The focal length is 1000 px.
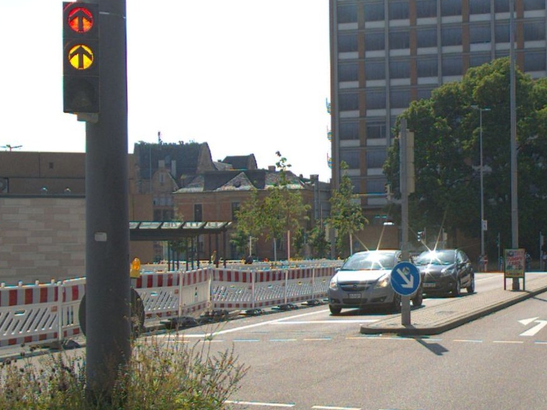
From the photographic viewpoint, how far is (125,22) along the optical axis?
26.8 ft

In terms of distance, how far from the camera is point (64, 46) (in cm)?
777

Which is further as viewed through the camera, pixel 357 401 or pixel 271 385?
pixel 271 385

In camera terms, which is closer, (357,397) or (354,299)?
(357,397)

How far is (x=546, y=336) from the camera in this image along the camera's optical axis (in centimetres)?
1673

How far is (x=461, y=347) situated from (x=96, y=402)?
28.0 feet

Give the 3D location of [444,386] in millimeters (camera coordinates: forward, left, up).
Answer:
(10963, -1890, -1926)

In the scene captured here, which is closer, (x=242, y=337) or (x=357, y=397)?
(x=357, y=397)

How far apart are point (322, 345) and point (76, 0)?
9.04m

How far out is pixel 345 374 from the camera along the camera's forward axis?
12.1 metres

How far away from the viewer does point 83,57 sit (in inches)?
309

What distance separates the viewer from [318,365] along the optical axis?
13.2 m

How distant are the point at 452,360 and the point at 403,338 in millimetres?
3029

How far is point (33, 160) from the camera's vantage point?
63123mm

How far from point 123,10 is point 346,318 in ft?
48.1

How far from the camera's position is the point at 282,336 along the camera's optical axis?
18119 mm

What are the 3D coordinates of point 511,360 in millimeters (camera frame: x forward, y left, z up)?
(13309, -3215, -2022)

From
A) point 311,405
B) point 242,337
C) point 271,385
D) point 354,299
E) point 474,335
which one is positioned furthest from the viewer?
point 354,299

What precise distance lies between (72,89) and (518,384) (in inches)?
238

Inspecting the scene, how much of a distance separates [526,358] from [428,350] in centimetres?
173

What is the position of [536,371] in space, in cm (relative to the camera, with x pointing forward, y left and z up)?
(1222, -327, -199)

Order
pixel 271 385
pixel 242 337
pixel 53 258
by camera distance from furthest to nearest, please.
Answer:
pixel 53 258 > pixel 242 337 > pixel 271 385

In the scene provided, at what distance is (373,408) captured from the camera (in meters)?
9.45
